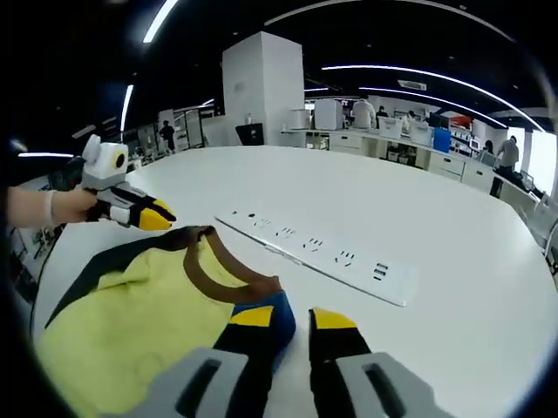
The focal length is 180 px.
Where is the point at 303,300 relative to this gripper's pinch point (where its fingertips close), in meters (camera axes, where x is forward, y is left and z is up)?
(0.029, -0.003, -0.017)

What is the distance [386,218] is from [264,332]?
264 mm

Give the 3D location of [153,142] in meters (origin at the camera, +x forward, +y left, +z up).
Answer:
(4.353, 4.414, 2.583)

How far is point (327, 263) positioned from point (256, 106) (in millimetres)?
2734

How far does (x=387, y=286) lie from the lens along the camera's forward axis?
0.159 m

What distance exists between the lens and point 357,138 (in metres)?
1.769

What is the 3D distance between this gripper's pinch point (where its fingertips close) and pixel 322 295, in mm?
40

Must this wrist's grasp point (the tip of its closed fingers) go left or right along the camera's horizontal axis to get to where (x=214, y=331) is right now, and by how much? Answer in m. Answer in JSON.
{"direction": "left", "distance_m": 0.072}

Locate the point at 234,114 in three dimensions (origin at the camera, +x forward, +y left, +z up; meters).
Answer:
(2.555, 0.898, 1.764)

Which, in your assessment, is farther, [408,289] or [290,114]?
[290,114]

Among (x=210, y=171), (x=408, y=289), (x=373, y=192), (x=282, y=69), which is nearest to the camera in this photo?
(x=408, y=289)

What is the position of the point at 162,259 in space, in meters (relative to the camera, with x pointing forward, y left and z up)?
(0.191, 0.161, -0.048)

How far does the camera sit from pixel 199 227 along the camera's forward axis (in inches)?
9.67

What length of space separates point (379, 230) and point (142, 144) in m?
6.662

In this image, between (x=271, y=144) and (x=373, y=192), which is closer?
(x=373, y=192)

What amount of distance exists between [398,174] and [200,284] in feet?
1.855

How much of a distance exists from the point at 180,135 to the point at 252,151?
566.0 centimetres

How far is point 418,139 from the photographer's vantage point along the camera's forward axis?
4.811 ft

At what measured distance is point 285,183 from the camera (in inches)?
16.59

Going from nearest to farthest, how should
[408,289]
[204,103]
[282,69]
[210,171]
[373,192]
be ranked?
[408,289] → [373,192] → [210,171] → [282,69] → [204,103]

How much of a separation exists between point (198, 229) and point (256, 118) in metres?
2.622

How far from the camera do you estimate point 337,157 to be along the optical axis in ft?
2.157

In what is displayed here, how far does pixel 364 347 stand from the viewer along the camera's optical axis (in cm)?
6.1

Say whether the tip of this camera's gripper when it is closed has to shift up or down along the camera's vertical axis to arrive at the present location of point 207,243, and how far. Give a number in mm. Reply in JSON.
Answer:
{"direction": "up", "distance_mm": 27}

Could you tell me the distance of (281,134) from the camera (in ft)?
8.374

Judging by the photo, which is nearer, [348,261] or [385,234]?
[348,261]

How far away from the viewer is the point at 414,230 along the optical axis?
0.770 feet
